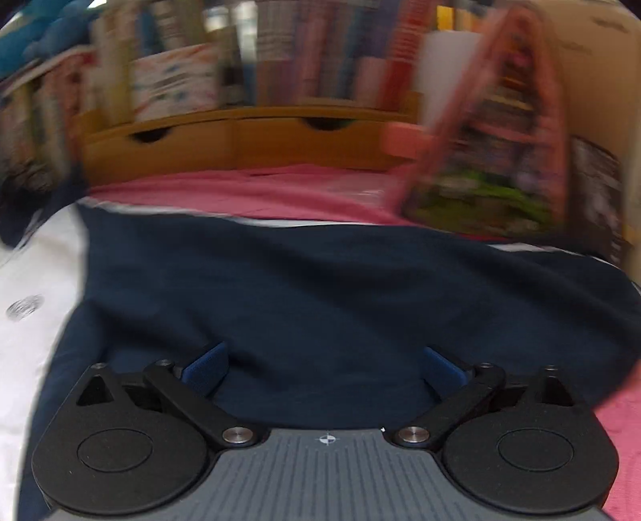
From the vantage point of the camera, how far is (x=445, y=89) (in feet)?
0.964

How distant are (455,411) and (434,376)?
0.048 metres

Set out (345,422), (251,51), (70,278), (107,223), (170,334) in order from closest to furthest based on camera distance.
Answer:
(345,422) → (170,334) → (70,278) → (107,223) → (251,51)

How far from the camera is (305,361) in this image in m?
0.125

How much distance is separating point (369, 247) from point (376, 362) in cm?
7.8

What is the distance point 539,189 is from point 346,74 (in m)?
0.289

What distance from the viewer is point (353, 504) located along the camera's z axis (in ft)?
0.127

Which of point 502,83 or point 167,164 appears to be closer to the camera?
point 502,83

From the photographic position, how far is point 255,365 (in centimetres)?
12.3

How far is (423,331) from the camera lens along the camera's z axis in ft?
0.478

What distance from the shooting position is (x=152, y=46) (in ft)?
0.934

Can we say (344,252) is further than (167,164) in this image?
No

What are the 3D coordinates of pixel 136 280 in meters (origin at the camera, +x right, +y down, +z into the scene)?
(-0.117, 0.003, 0.158)

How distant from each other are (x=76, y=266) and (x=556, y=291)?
33.3cm

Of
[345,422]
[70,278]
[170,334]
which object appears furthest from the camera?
[70,278]

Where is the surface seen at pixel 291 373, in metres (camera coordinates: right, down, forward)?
(-0.015, 0.041, 0.122)

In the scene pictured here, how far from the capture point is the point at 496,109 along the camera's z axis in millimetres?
198

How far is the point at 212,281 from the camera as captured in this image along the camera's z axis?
0.536 ft

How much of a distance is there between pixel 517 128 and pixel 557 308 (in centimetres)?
16.3

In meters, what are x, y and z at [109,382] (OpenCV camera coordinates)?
(-0.064, 0.031, 0.067)

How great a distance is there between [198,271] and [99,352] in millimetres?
77

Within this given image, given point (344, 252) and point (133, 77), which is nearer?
point (344, 252)

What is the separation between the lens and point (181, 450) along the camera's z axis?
1.86 inches
